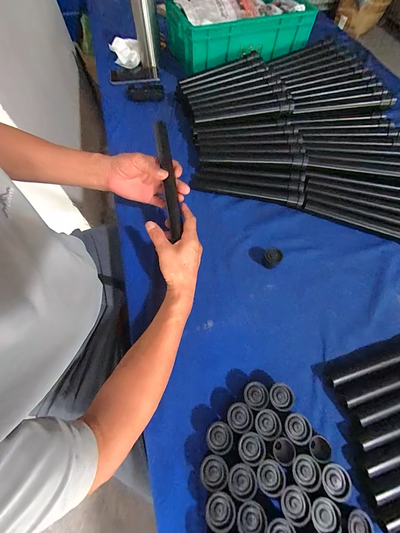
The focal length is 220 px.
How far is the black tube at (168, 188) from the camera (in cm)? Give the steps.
Edge pixels: (159, 120), (177, 240)
Actual size ≈ 21.7 cm
Size in the image = √((177 - 159)² + (240 - 120)²) = 121 px
Depth = focal length × actual size / size in the image = 220 × 21.7 / 121 = 39.5 cm
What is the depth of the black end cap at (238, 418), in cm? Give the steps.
Edge pixels: (239, 402), (239, 434)
Actual size ≈ 4.6 cm
Size in the image = 434 - 402 = 32 px
Depth = focal length × actual size / size in the image = 220 × 4.6 / 32 = 31.6 cm
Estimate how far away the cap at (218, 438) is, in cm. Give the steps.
Edge pixels: (219, 421), (219, 455)
Actual size ≈ 4.8 cm
Size in the image = 455 - 421 = 34 px
Depth = focal length × actual size / size in the image = 220 × 4.8 / 34 = 31.1 cm
